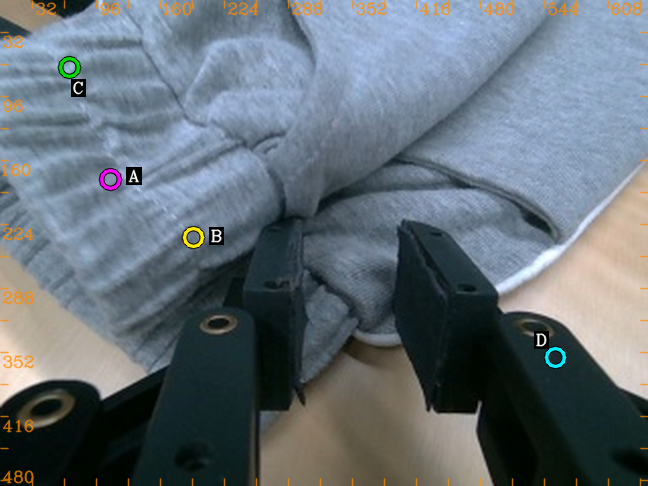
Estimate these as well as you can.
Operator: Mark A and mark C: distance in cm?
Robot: roughly 2.5 cm
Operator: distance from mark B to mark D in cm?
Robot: roughly 6.8 cm
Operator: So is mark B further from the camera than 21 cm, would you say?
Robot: no
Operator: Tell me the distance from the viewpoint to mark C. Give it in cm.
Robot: roughly 8.8 cm
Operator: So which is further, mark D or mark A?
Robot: mark A
